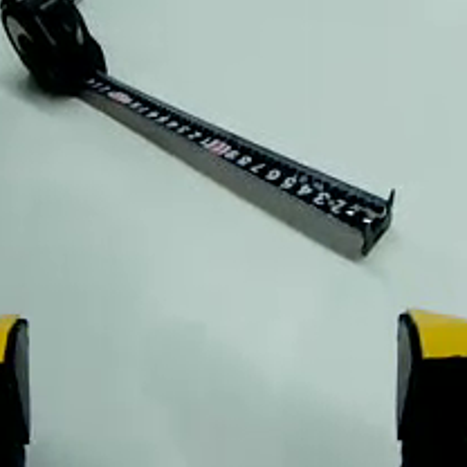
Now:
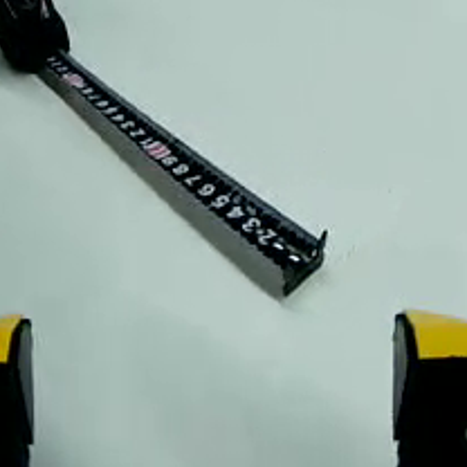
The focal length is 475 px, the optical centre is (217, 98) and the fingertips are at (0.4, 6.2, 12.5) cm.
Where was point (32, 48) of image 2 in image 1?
[71, 72]
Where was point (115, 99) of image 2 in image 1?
[165, 109]
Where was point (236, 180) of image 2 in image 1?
[299, 162]
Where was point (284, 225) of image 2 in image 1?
[352, 194]
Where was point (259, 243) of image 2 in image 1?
[332, 212]
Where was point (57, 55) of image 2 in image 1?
[95, 76]
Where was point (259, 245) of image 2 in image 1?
[332, 214]
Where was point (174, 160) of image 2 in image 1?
[236, 153]
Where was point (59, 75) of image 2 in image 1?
[102, 94]
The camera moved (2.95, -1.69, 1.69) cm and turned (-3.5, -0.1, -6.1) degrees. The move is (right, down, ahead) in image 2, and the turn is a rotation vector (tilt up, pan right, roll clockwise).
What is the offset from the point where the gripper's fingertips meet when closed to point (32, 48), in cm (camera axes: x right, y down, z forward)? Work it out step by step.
Match in image 1: (71, 72)
Lens distortion: too large to triangulate
Estimated depth ≈ 33.2 cm
Right of the camera ≈ -13.7 cm
Down from the camera ≈ -3.7 cm
From the fingertips = (right, down, depth) − fingertips = (-13.7, -3.7, 33.2) − (0.4, 6.2, 12.5) = (-14.1, -9.9, 20.7) cm
Would closing now pinch that exact spot? no
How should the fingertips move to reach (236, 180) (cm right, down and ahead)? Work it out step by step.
Match in image 1: (299, 162)
Lens distortion: small
Without the rotation = (299, 162) rotated by (3.5, 0.1, 6.1) degrees = (294, 141)
Parallax in x = 294 − 236 = 58 px
Pixels from centre = 294 − 217 = 77 px
Depth = (focal length × move right − pixels from centre × move ahead) / parallax = (475 × 2.95 − 77 × 1.69) / 58 = (1401.25 − 130.13) / 58 = 1271.12 / 58 = 21.9 cm
Right of the camera = (x − centre x) × depth / focal length = (236 − 217) × 21.9 / 475 = 0.9 cm
Down from the camera = (y − centre y) × depth / focal length = (180 − 98) × 21.9 / 475 = 3.8 cm
From the fingertips = (right, down, depth) − fingertips = (0.9, 3.8, 21.9) − (0.4, 6.2, 12.5) = (0.5, -2.4, 9.4) cm
Would closing now pinch that exact spot? no
